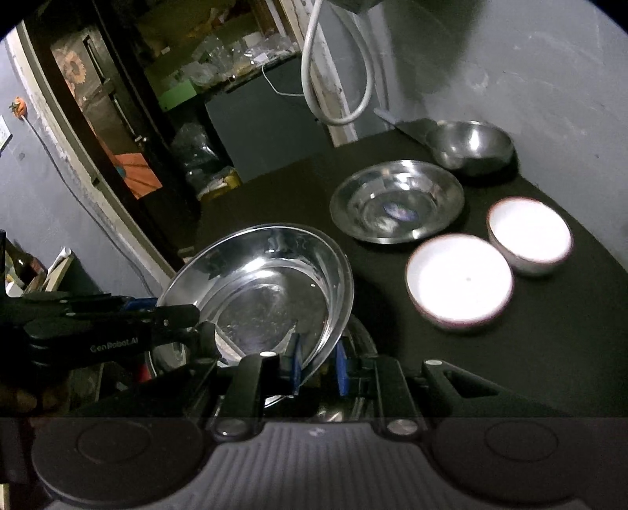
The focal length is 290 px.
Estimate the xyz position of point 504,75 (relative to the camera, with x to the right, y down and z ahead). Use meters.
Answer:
(0.232, -0.243, 0.242)

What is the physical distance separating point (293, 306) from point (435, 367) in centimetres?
13.2

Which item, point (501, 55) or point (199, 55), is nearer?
point (501, 55)

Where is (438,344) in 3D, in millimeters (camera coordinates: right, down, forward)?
(95, 58, 210)

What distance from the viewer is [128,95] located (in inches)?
40.69

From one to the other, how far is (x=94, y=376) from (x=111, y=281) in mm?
383

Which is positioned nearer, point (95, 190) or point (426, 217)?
point (426, 217)

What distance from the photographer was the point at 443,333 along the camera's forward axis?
215 mm

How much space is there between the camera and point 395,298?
25.3 cm

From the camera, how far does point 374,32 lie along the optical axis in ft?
1.57

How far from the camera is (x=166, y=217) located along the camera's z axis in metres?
1.55

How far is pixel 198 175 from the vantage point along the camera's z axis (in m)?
1.50

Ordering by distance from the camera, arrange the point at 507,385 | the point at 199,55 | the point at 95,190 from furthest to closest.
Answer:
1. the point at 199,55
2. the point at 95,190
3. the point at 507,385

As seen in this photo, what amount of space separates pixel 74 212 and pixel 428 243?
0.95 meters

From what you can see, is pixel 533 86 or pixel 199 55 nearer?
pixel 533 86

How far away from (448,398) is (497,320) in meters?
0.18

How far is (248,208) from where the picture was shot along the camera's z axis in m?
0.45

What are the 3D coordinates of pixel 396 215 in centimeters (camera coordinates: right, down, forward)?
(9.2, -6.4, 32.8)

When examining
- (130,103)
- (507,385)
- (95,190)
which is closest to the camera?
(507,385)

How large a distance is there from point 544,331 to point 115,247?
1026 millimetres

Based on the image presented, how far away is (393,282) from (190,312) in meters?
0.18

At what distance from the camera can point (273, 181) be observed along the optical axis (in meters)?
0.49

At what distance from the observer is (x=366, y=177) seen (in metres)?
0.36
